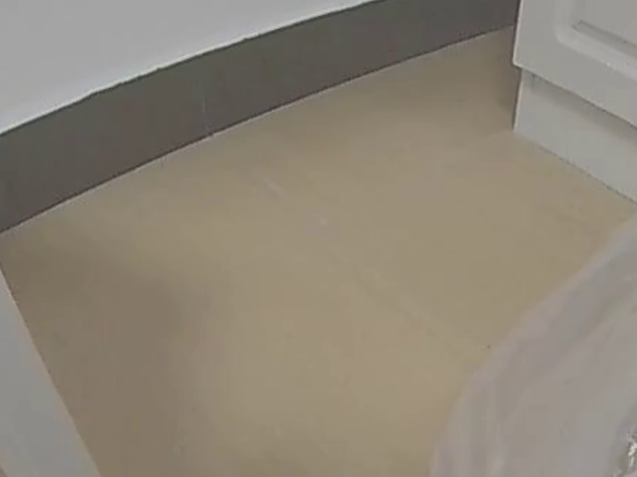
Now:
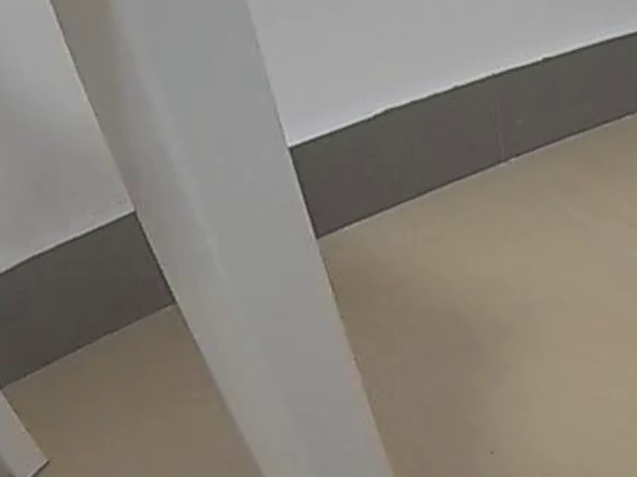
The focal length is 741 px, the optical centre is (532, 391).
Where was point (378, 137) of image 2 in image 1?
[86, 119]
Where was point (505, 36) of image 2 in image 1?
[206, 20]
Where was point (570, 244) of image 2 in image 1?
[264, 216]
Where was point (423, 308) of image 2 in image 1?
[129, 281]
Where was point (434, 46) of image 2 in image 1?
[138, 32]
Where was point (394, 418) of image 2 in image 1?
[105, 385]
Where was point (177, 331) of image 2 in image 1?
out of view
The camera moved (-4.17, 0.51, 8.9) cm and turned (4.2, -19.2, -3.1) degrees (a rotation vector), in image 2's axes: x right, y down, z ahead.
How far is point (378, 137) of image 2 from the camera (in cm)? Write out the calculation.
Match in image 1: (86, 119)
Lens distortion: too large to triangulate
Depth by eye ≈ 63.0 cm
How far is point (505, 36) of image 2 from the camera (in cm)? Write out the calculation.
Match in image 1: (206, 20)
Lens distortion: too large to triangulate
Depth by eye ≈ 64.3 cm
